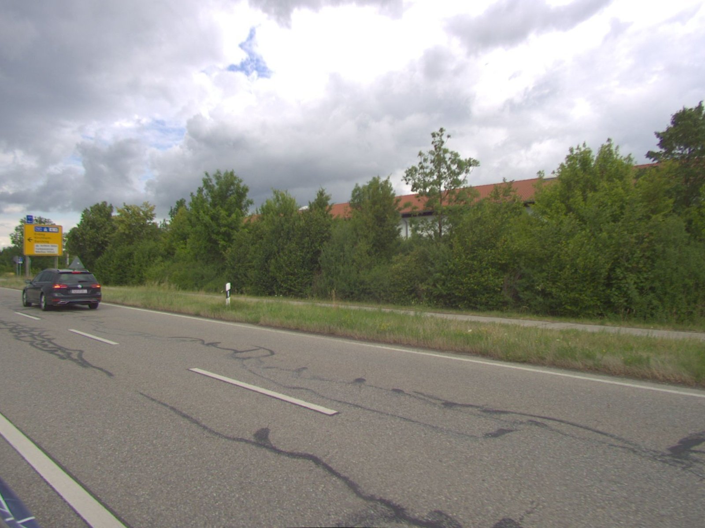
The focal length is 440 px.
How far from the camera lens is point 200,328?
11465mm

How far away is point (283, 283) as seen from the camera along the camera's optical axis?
22.8m

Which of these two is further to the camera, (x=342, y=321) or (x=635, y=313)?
(x=635, y=313)

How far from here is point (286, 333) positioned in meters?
10.9

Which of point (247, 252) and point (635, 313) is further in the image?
point (247, 252)

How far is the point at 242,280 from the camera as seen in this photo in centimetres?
2529

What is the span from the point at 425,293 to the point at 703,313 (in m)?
8.58

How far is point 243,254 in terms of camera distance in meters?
25.5

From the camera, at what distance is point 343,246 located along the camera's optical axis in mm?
21249

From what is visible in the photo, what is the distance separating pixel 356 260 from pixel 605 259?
32.8 feet

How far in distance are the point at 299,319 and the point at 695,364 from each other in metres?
8.03

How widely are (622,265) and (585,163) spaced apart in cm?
593

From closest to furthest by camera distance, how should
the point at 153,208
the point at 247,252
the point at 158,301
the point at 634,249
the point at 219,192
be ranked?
the point at 634,249, the point at 158,301, the point at 247,252, the point at 219,192, the point at 153,208

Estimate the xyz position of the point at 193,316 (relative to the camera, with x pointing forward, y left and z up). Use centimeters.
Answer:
(1406, 516, -164)

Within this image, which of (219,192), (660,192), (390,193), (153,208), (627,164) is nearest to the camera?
(660,192)

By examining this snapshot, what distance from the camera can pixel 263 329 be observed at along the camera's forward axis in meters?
11.6

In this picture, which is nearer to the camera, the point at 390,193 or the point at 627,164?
the point at 627,164

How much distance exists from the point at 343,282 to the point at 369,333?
1068 centimetres

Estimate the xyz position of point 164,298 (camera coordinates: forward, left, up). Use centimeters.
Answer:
(1961, 851, -152)

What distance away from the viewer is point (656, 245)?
41.6ft

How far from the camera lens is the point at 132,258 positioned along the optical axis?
34.8 metres

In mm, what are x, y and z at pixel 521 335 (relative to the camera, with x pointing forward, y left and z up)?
(9280, -3502, -1450)

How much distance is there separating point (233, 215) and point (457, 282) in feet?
62.0
